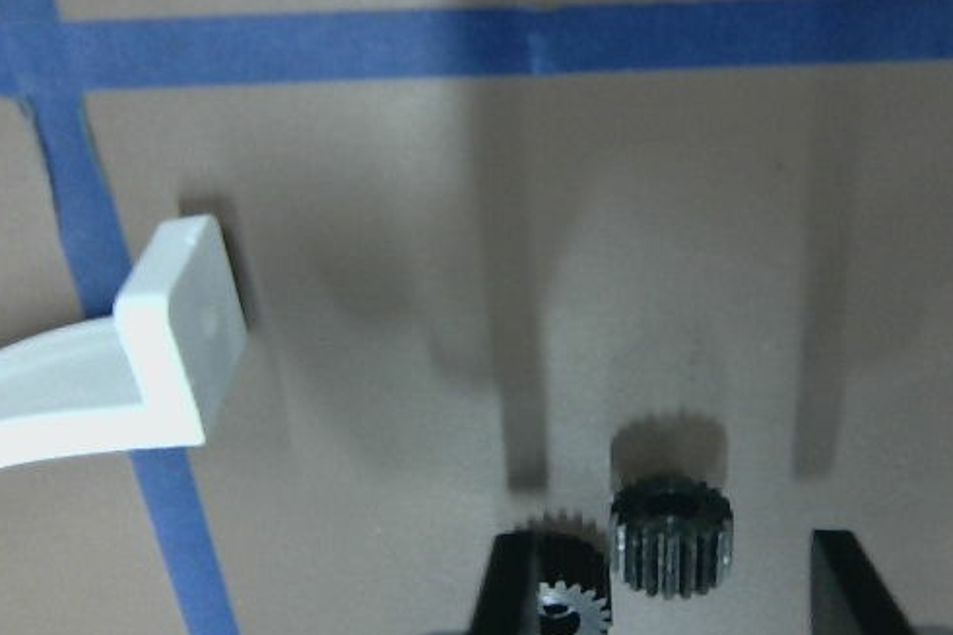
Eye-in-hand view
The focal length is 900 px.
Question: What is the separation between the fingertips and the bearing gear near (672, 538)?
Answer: 0.5 inches.

